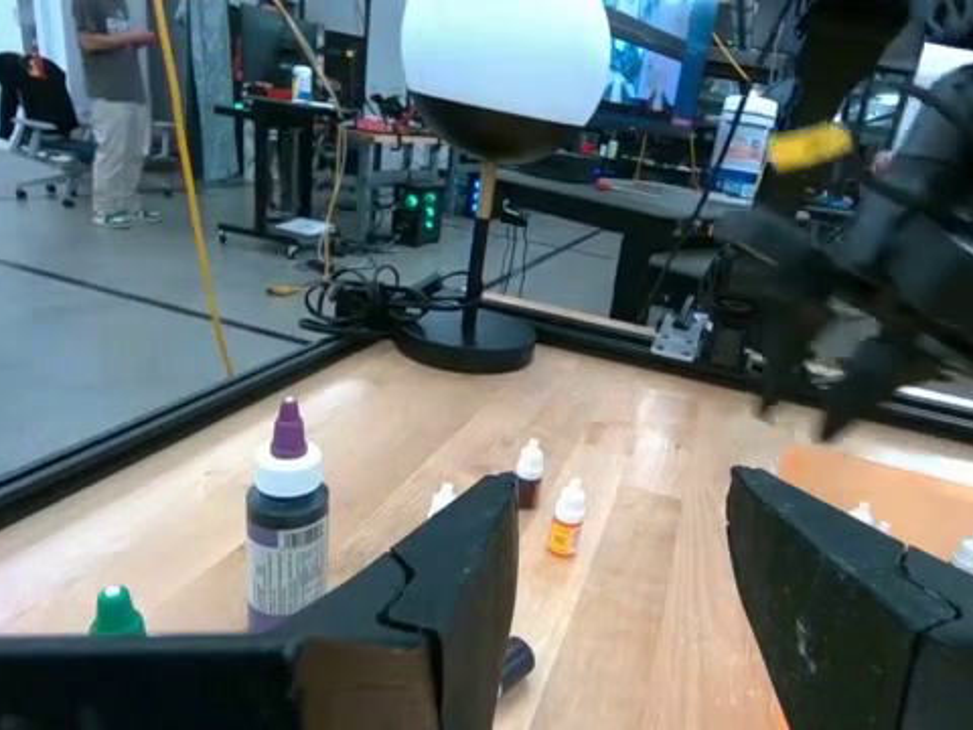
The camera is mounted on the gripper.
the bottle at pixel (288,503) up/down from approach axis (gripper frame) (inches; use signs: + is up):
-4
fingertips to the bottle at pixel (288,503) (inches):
8
